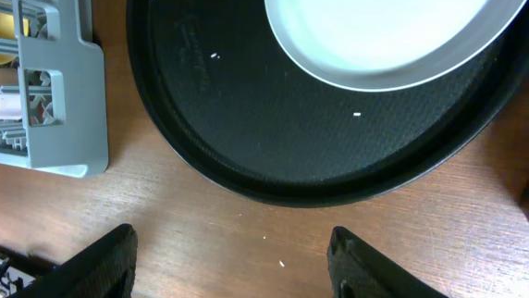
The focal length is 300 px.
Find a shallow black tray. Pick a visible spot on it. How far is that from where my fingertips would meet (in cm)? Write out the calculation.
Where the fingertips would meet: at (229, 240), depth ≈ 9.5 cm
Shallow black tray: at (263, 127), depth ≈ 30.2 cm
Ahead = object depth − fingertip depth = 30.2 − 9.5 = 20.7 cm
Right of the fingertips ≈ 3.3 cm
Down from the fingertips ≈ -3.8 cm
Total distance = √(ahead² + right² + down²) = √(20.7² + 3.3² + (-3.8)²) = 21.3 cm
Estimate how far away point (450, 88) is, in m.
0.231
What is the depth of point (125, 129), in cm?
38.8
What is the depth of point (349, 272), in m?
0.079
